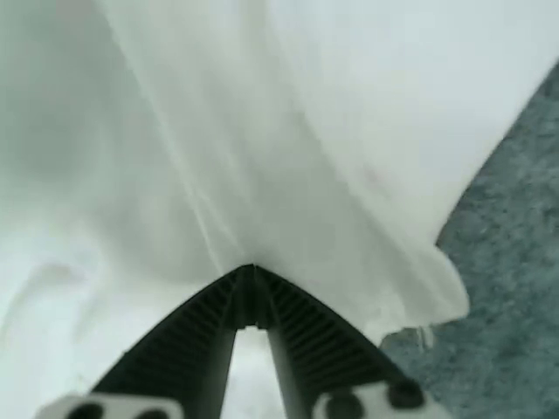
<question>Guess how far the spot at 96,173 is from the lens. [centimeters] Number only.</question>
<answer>12</answer>
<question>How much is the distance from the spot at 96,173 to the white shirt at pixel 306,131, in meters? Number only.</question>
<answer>0.07</answer>
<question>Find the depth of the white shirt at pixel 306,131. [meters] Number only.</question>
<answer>0.12</answer>
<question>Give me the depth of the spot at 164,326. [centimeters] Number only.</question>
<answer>11</answer>
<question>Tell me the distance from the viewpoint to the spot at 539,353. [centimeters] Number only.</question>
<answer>16</answer>
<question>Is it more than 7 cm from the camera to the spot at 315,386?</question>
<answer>yes</answer>
